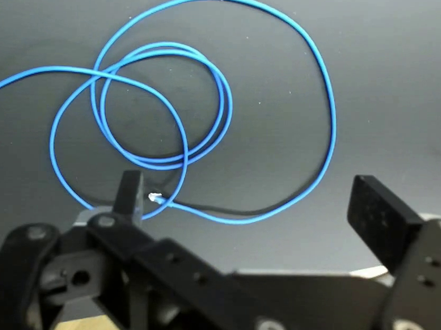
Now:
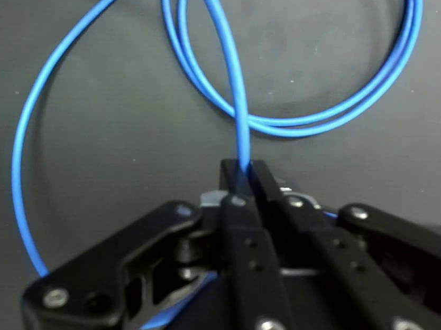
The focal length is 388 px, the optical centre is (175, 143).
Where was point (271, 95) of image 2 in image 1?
[150, 147]
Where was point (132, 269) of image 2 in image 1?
on the gripper
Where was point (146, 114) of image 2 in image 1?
[83, 155]
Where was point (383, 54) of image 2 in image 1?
[208, 128]
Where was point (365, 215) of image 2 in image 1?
on the gripper
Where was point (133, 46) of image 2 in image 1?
[75, 121]
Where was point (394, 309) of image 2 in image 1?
on the gripper
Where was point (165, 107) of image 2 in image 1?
[93, 152]
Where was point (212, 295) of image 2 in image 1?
on the gripper
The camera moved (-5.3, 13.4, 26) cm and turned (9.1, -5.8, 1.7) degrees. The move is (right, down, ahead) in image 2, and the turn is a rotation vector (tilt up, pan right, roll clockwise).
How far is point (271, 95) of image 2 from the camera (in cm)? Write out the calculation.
In image 1: (150, 147)
Lens distortion: small
With the camera's turn undone = (150, 147) rotated by (-9.1, 5.8, -1.7) degrees = (190, 209)
Disparity in y = 209 - 95 = 114 px
Pixels from centre = 209 - 143 = 66 px
Depth = (focal length * move down - pixels from centre * move ahead) / disparity = (388 * 13.4 - 66 * 26) / 114 = (5199.2 - 1716) / 114 = 3483.2 / 114 = 30.6 cm
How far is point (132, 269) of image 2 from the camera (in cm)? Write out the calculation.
In image 1: it moves with the camera, so can't triangulate
Depth by eye ~ 9.6 cm
